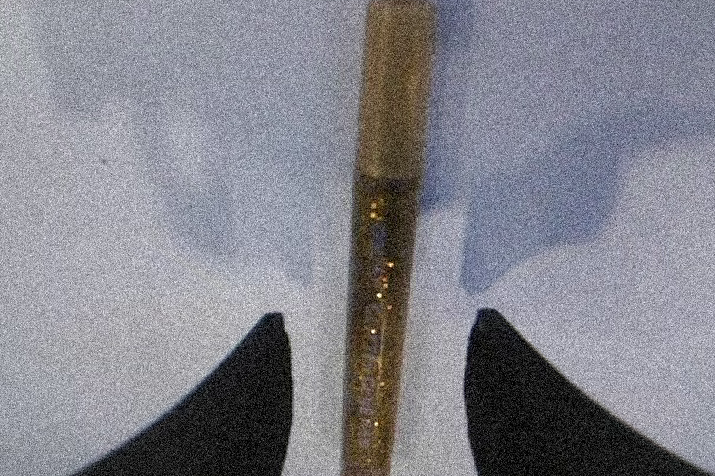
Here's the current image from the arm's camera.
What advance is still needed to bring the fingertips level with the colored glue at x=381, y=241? About 0.3 inches
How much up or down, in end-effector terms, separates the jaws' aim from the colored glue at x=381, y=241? Up: 0.7 inches
